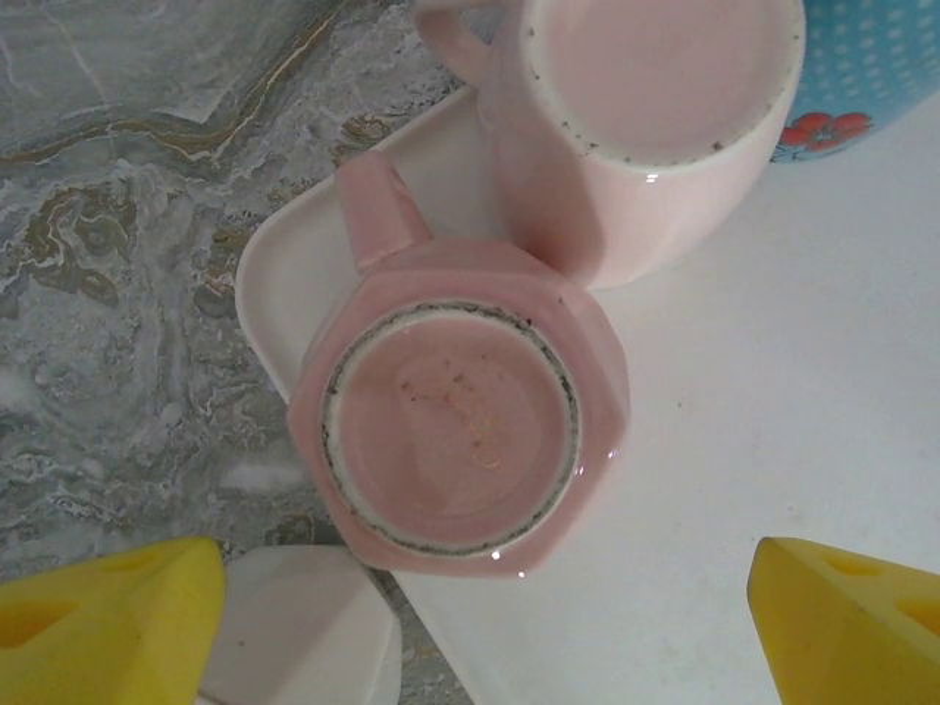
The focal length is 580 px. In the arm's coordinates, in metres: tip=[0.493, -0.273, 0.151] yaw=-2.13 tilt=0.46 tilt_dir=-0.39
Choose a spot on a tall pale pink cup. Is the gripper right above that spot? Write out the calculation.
Tall pale pink cup: pixel (635, 113)
Where the gripper would land: (490, 548)
Offset right in the image ≈ 0.028 m
Offset up in the image ≈ 0.080 m
Image right, in the arm's axes = (cos(yaw), sin(yaw)) = (cos(-2.13), sin(-2.13)) = (-0.531, -0.848)
Image up, in the arm's axes = (-sin(yaw), cos(yaw)) = (0.848, -0.531)
Move = offset right · image right + offset up · image up = 0.028 · (-0.531, -0.848) + 0.080 · (0.848, -0.531) = (0.053, -0.066) m
New position = tip + move = (0.493, -0.273) + (0.053, -0.066) = (0.546, -0.339) m
Distance to move = √(0.053² + (-0.066)²) = 0.085 m
Lined up (within 0.02 m)? 0.085 ≥ 0.02, so no
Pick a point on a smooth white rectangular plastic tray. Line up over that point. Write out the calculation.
Smooth white rectangular plastic tray: pixel (785, 348)
Where the gripper would land: (490, 548)
Offset right in the image ≈ 0.098 m
Offset up in the image ≈ 0.037 m
Image right, in the arm's axes = (cos(yaw), sin(yaw)) = (cos(-2.13), sin(-2.13)) = (-0.531, -0.848)
Image up, in the arm's axes = (-sin(yaw), cos(yaw)) = (0.848, -0.531)
Move = offset right · image right + offset up · image up = 0.098 · (-0.531, -0.848) + 0.037 · (0.848, -0.531) = (-0.021, -0.103) m
New position = tip + move = (0.493, -0.273) + (-0.021, -0.103) = (0.472, -0.376) m
Distance to move = √((-0.021)² + (-0.103)²) = 0.105 m
Lined up already (within 0.02 m)? 0.105 ≥ 0.02, so no
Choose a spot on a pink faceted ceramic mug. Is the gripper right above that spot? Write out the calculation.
Pink faceted ceramic mug: pixel (458, 411)
Where the gripper would land: (490, 548)
Offset right in the image ≈ -0.006 m
Offset up in the image ≈ 0.025 m
Image right, in the arm's axes = (cos(yaw), sin(yaw)) = (cos(-2.13), sin(-2.13)) = (-0.531, -0.848)
Image up, in the arm's axes = (-sin(yaw), cos(yaw)) = (0.848, -0.531)
Move = offset right · image right + offset up · image up = -0.006 · (-0.531, -0.848) + 0.025 · (0.848, -0.531) = (0.024, -0.008) m
New position = tip + move = (0.493, -0.273) + (0.024, -0.008) = (0.517, -0.281) m
Distance to move = √(0.024² + (-0.008)²) = 0.025 m
Lined up (within 0.02 m)? 0.025 ≥ 0.02, so no
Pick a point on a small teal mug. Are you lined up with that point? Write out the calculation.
Small teal mug: pixel (873, 50)
Where the gripper would land: (490, 548)
Offset right in the image ≈ 0.090 m
Offset up in the image ≈ 0.108 m
Image right, in the arm's axes = (cos(yaw), sin(yaw)) = (cos(-2.13), sin(-2.13)) = (-0.531, -0.848)
Image up, in the arm's axes = (-sin(yaw), cos(yaw)) = (0.848, -0.531)
Move = offset right · image right + offset up · image up = 0.090 · (-0.531, -0.848) + 0.108 · (0.848, -0.531) = (0.044, -0.134) m
New position = tip + move = (0.493, -0.273) + (0.044, -0.134) = (0.537, -0.407) m
Distance to move = √(0.044² + (-0.134)²) = 0.141 m
Lined up (within 0.02 m)? 0.141 ≥ 0.02, so no
